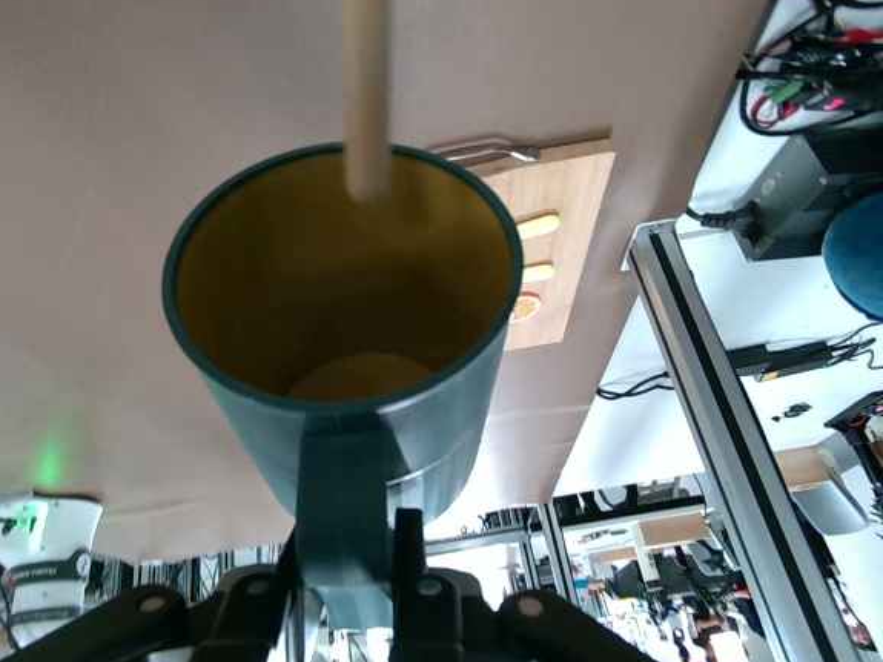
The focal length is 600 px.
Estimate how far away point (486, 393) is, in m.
0.142
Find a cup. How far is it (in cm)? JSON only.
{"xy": [338, 355], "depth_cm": 21.8}
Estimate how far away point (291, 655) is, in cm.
11.8
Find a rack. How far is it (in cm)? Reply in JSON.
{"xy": [369, 79], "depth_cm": 39.1}
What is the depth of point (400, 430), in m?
0.122
